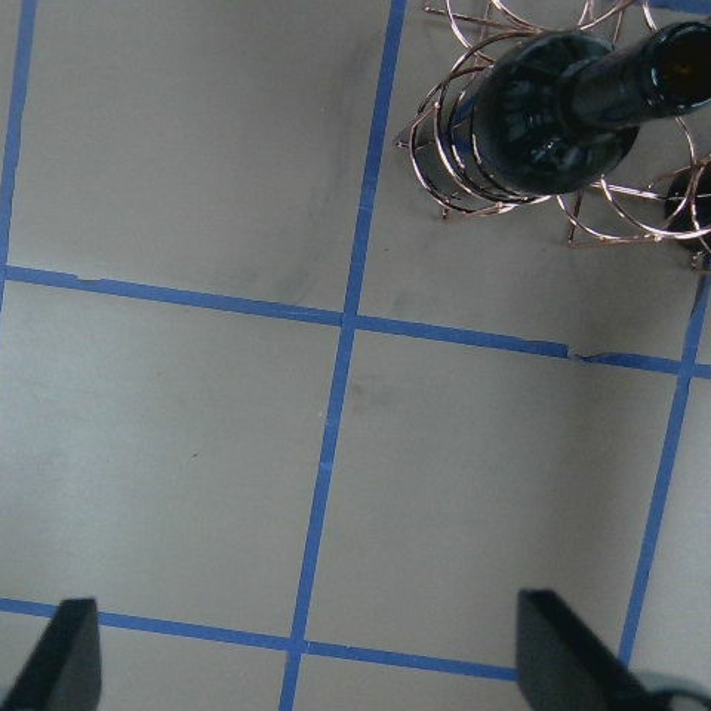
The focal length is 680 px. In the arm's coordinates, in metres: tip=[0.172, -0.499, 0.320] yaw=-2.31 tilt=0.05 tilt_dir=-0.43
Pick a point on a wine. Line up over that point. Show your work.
Wine: at (550, 119)
Spot straight below the gripper: (277, 416)
Gap right in the image ≈ 0.112 m
Gap up in the image ≈ 0.151 m
Image right, in the arm's axes = (cos(yaw), sin(yaw)) = (cos(-2.31), sin(-2.31)) = (-0.674, -0.739)
Image up, in the arm's axes = (-sin(yaw), cos(yaw)) = (0.739, -0.674)
Move = gap right · image right + gap up · image up = 0.112 · (-0.674, -0.739) + 0.151 · (0.739, -0.674) = (0.036, -0.185) m
Target = tip + move = (0.172, -0.499) + (0.036, -0.185) = (0.208, -0.684) m
Length of the move = √(0.036² + (-0.185)²) = 0.188 m
Lined up before moving (within 0.02 m)? 0.188 ≥ 0.02, so no
